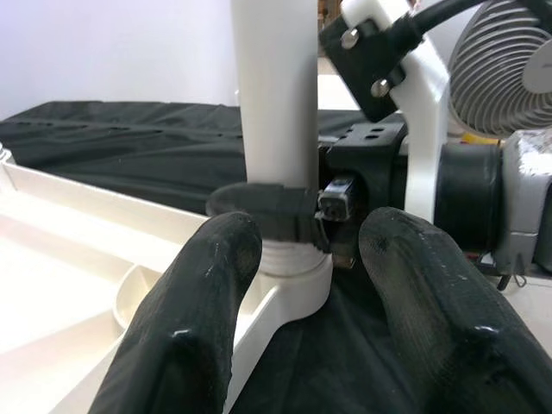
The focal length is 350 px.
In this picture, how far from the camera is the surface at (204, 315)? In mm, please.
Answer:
58 millimeters.
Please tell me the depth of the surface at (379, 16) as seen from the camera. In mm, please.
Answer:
116 millimeters.
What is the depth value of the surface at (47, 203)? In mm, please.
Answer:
296 millimeters.
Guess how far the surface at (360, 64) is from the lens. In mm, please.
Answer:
128 millimeters.
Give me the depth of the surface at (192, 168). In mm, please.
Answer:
362 millimeters.
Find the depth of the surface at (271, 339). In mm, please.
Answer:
181 millimeters.
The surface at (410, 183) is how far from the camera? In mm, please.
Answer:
130 millimeters.
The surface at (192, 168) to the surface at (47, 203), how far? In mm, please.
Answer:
135 millimeters.
